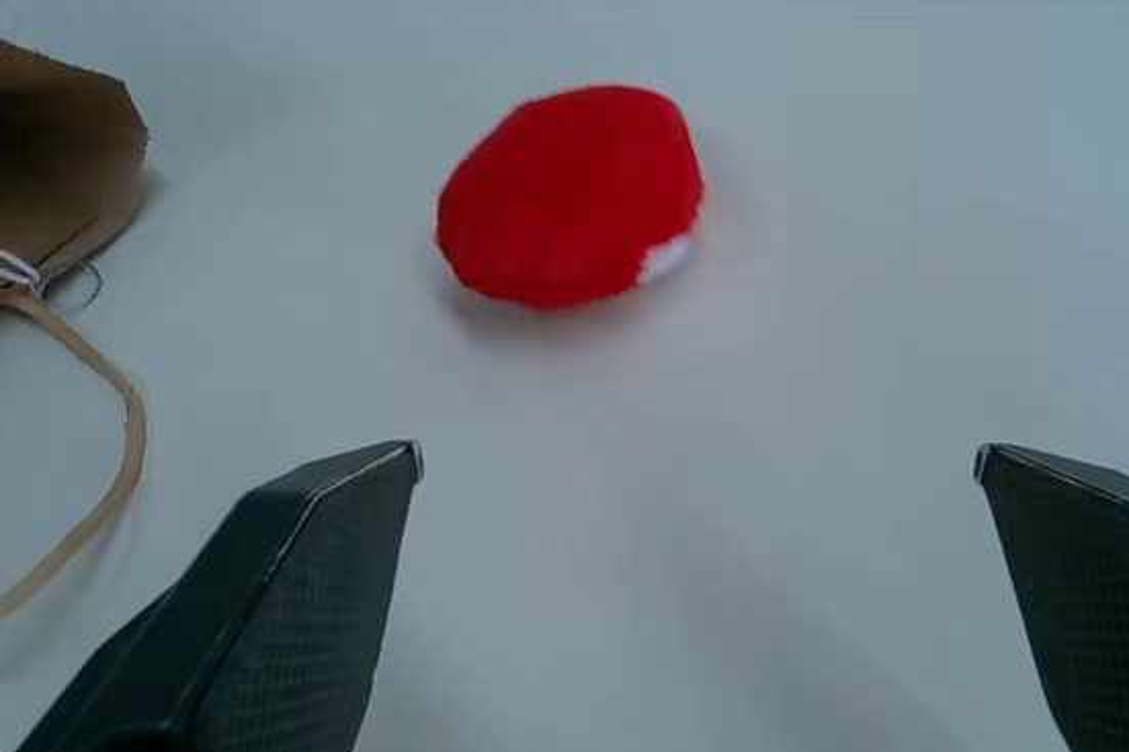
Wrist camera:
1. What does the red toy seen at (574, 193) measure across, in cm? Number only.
6.7
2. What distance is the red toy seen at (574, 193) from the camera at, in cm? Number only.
18.6
